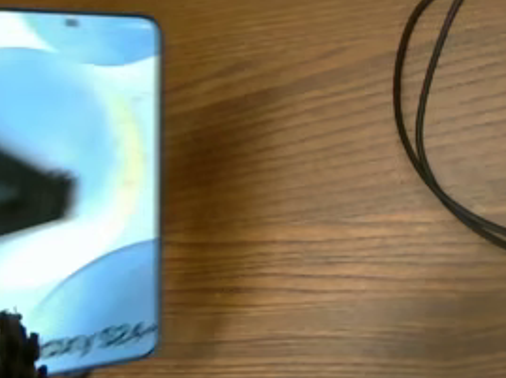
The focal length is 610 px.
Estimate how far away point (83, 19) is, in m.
0.250
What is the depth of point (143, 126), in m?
0.266
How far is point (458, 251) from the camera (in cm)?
38.6
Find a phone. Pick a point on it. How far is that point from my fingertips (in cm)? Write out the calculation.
Where the fingertips would meet: pixel (298, 353), depth ≈ 9.5 cm
Phone: pixel (64, 64), depth ≈ 24.9 cm
Forward = object depth − fingertip depth = 24.9 − 9.5 = 15.4 cm
Right of the fingertips ≈ -9.5 cm
Down from the fingertips ≈ -6.1 cm
Straight-line distance = √(forward² + right² + down²) = √(15.4² + (-9.5)² + (-6.1)²) = 19.1 cm
